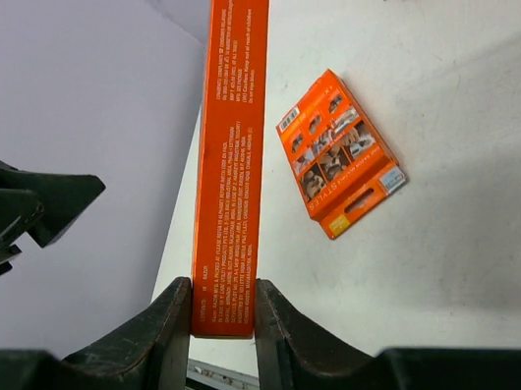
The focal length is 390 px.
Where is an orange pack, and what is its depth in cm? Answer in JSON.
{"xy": [345, 167], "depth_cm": 38.8}
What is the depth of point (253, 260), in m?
0.146
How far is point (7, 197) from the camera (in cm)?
20.9
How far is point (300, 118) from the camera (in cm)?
47.9
